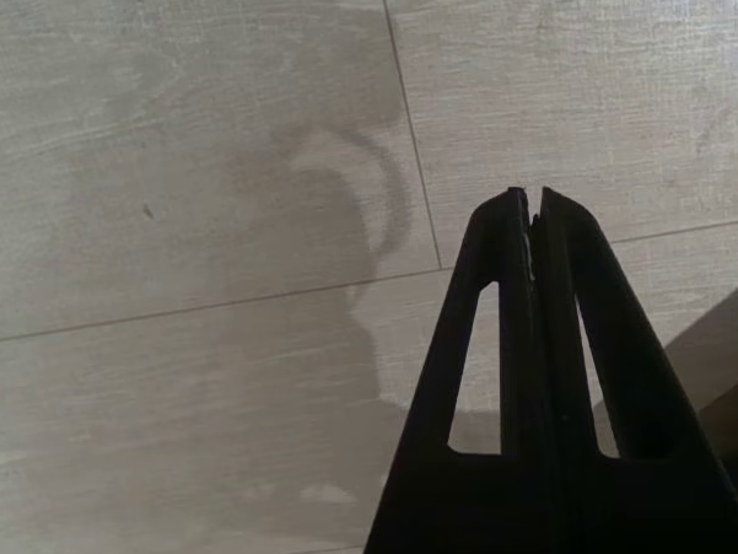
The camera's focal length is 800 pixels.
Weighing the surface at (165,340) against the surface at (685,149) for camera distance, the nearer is the surface at (685,149).
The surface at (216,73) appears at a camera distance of 17 in.
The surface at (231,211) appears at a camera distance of 19 in.
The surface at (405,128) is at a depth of 17 in.
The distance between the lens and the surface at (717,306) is 18 in.
